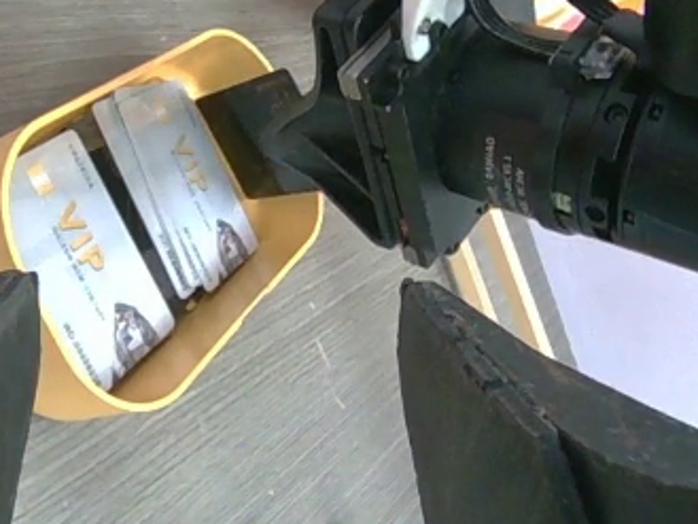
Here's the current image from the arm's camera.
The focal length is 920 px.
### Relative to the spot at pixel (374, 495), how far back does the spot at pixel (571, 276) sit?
Approx. 33.3cm

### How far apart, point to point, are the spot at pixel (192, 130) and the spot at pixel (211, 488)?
Approx. 15.1cm

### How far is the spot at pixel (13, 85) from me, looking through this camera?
Approx. 32.8cm

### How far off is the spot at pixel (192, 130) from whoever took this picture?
Approx. 39.6cm

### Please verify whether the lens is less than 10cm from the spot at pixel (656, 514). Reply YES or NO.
YES

